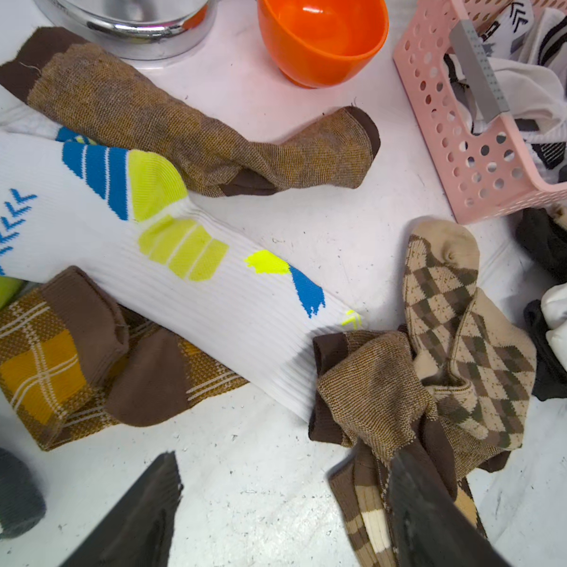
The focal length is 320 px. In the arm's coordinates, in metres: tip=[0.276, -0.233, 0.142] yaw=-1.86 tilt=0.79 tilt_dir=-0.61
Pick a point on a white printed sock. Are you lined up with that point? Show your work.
White printed sock: at (78, 230)
Spot straight below the gripper: (215, 418)
Offset right in the picture: about -0.090 m
Offset up in the picture: about 0.105 m
Picture right, in the arm's axes = (cos(yaw), sin(yaw)) = (cos(-1.86), sin(-1.86)) = (-0.285, -0.958)
Picture up, in the arm's axes = (-sin(yaw), cos(yaw)) = (0.958, -0.285)
Move = offset right * picture right + offset up * picture up = -0.090 * (-0.285, -0.958) + 0.105 * (0.958, -0.285) = (0.126, 0.056) m
New position = tip + move = (0.276, -0.233) + (0.126, 0.056) = (0.402, -0.177) m
Distance to move = sqrt(0.126^2 + 0.056^2) = 0.138 m
Lined up (within 0.02 m)? 0.138 >= 0.02, so no
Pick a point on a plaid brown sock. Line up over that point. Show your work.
Plaid brown sock: at (59, 363)
Spot straight below the gripper: (215, 418)
Offset right in the picture: about -0.088 m
Offset up in the picture: about 0.031 m
Picture right, in the arm's axes = (cos(yaw), sin(yaw)) = (cos(-1.86), sin(-1.86)) = (-0.285, -0.958)
Picture up, in the arm's axes = (-sin(yaw), cos(yaw)) = (0.958, -0.285)
Move = offset right * picture right + offset up * picture up = -0.088 * (-0.285, -0.958) + 0.031 * (0.958, -0.285) = (0.055, 0.075) m
New position = tip + move = (0.276, -0.233) + (0.055, 0.075) = (0.331, -0.158) m
Distance to move = sqrt(0.055^2 + 0.075^2) = 0.093 m
Lined up before moving (within 0.02 m)? 0.093 >= 0.02, so no
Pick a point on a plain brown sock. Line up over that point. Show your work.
Plain brown sock: at (176, 133)
Spot straight below the gripper: (215, 418)
Offset right in the picture: about -0.038 m
Offset up in the picture: about 0.171 m
Picture right, in the arm's axes = (cos(yaw), sin(yaw)) = (cos(-1.86), sin(-1.86)) = (-0.285, -0.958)
Picture up, in the arm's axes = (-sin(yaw), cos(yaw)) = (0.958, -0.285)
Move = offset right * picture right + offset up * picture up = -0.038 * (-0.285, -0.958) + 0.171 * (0.958, -0.285) = (0.175, -0.012) m
New position = tip + move = (0.276, -0.233) + (0.175, -0.012) = (0.451, -0.245) m
Distance to move = sqrt(0.175^2 + (-0.012)^2) = 0.175 m
Lined up before moving (within 0.02 m)? 0.175 >= 0.02, so no
